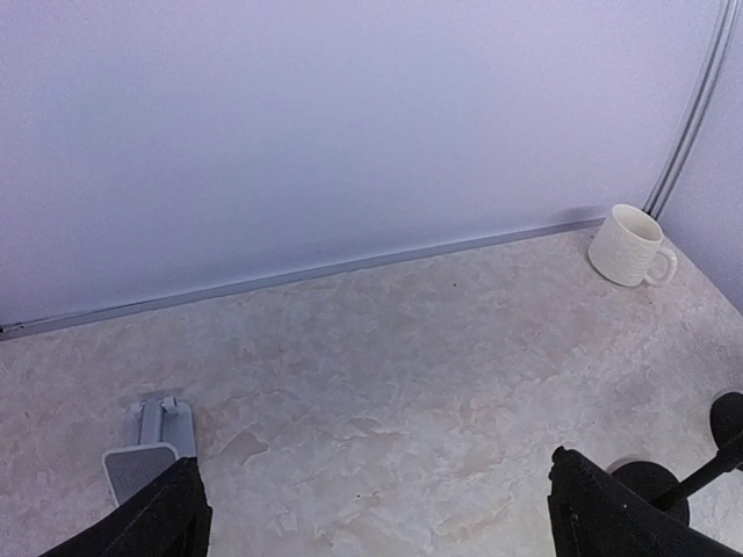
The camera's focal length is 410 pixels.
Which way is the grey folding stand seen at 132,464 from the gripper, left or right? left
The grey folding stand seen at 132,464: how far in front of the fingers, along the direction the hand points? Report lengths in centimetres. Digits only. 10
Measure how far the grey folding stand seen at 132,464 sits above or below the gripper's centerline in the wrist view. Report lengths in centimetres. down 15
